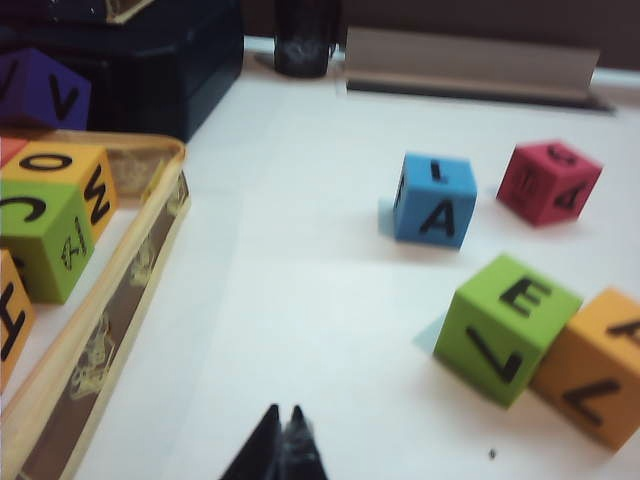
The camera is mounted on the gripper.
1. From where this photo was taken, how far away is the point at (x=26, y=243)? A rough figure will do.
around 10 inches
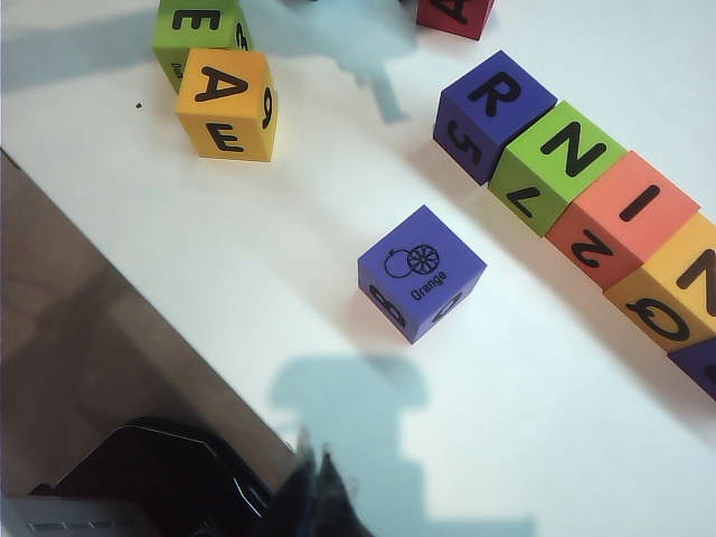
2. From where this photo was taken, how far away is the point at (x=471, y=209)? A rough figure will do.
around 14 inches
